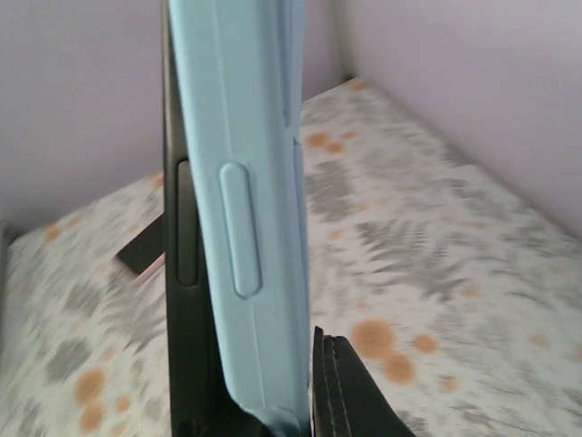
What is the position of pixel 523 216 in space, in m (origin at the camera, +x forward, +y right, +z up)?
(0.473, 0.286, 0.003)

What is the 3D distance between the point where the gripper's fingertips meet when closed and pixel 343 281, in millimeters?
388

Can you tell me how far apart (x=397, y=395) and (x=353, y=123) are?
0.449 m

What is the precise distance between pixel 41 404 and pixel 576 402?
1.872 feet

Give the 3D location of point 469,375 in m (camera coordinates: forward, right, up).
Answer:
(0.373, 0.174, -0.153)

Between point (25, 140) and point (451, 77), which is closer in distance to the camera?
point (451, 77)

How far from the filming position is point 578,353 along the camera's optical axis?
1.184 ft

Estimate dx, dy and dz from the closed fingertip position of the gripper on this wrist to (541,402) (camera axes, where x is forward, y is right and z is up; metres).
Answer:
(0.248, 0.223, -0.131)

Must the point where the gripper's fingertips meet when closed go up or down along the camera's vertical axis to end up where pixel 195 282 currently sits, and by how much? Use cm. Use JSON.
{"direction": "up", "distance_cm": 2.5}

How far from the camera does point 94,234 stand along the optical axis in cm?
64.9

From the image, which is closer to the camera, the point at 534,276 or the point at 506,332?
the point at 506,332

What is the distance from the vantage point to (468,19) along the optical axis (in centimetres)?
45.0

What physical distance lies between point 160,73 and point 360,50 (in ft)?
1.203

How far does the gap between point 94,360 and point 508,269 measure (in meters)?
0.511

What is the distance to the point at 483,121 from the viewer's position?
1.674 feet

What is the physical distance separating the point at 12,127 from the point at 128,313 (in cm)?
37.4

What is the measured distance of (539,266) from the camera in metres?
0.427

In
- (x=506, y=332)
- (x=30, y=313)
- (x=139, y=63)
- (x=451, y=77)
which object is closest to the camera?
(x=506, y=332)

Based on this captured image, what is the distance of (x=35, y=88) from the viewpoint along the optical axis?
0.611m

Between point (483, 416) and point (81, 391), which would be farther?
point (81, 391)

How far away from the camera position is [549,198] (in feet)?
1.523

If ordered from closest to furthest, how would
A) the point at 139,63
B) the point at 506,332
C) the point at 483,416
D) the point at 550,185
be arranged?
the point at 483,416 → the point at 506,332 → the point at 550,185 → the point at 139,63

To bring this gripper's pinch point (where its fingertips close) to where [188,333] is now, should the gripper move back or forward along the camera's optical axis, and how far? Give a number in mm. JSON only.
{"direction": "back", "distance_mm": 32}

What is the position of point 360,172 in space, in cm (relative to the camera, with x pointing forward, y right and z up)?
(59.2, 10.6, 6.9)

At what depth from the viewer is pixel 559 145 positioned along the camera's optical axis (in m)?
0.413

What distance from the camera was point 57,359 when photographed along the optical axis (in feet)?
1.651

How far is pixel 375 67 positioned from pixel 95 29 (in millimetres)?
466
